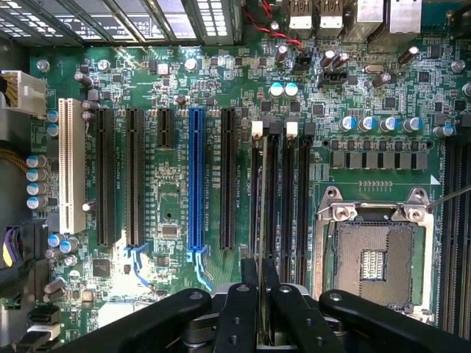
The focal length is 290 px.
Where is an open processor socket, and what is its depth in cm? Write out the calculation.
Pixel: (372, 260)
Edges: (315, 253), (433, 254)
Size in pixels = sqrt((433 - 315)**2 + (254 - 253)**2) = 118 px
Actual size ~ 7.7 cm
Depth = focal length * actual size / size in pixels = 290 * 7.7 / 118 = 18.9 cm
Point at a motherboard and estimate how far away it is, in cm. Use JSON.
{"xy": [168, 89], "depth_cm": 19.1}
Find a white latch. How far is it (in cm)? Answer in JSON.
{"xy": [257, 129], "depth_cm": 17.1}
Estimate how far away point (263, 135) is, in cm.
18.3
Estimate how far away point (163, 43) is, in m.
0.19
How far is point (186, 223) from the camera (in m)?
0.19
